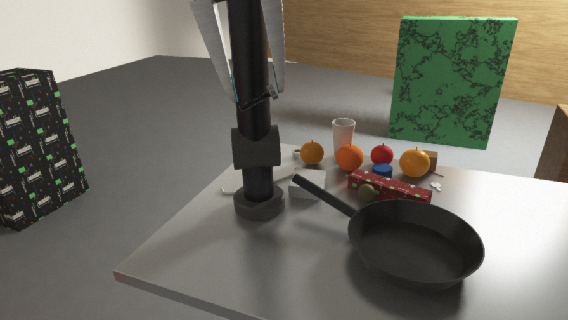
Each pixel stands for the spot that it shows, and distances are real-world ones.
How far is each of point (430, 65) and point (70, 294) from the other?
252.0 centimetres

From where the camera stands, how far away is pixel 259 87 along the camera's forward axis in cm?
68.7

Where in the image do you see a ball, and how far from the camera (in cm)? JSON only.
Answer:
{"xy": [366, 192], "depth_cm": 82.9}

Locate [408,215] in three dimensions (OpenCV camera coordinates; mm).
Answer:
(266, 119, 767)

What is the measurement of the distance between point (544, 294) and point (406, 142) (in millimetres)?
2310

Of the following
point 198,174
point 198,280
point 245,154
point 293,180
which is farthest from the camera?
point 198,174

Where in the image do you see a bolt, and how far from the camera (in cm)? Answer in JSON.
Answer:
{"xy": [257, 100], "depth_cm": 43.5}

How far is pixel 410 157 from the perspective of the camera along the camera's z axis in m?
0.915

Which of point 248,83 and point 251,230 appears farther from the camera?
point 251,230

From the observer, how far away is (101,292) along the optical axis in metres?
1.527

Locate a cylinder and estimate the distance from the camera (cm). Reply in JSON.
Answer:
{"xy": [382, 169], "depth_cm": 93.3}

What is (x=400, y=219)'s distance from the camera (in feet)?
2.525

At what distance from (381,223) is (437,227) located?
0.111m

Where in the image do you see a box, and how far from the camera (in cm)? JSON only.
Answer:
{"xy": [388, 186], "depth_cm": 83.6}

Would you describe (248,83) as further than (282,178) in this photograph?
No

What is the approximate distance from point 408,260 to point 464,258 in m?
0.102

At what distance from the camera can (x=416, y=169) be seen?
0.909 m

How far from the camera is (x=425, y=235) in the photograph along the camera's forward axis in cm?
72.8

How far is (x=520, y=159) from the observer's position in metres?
2.504

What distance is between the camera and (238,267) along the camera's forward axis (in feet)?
2.186

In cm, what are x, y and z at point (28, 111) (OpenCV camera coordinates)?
(-132.8, -25.2, 186.4)
